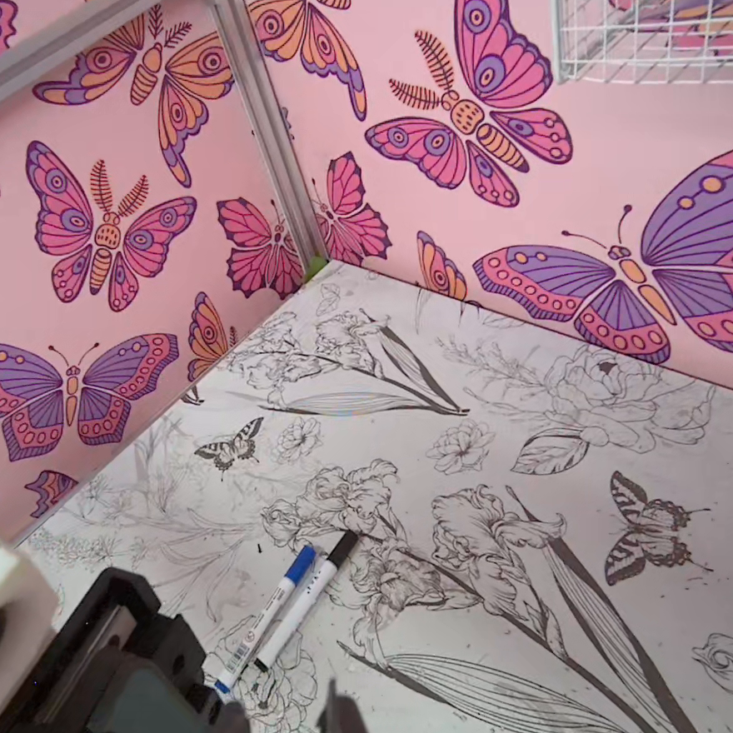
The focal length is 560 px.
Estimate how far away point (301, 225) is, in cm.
84.1
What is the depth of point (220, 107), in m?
0.72
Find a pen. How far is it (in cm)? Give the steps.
Pixel: (295, 616)
Edges: (259, 669), (352, 531)
Apparent span = √((352 - 259)² + (669 - 531)²) = 166 px
Physical span ≈ 13.7 cm
Depth = focal length · physical span / apparent span = 560 · 13.7 / 166 = 46.2 cm
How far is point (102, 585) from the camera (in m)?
0.17
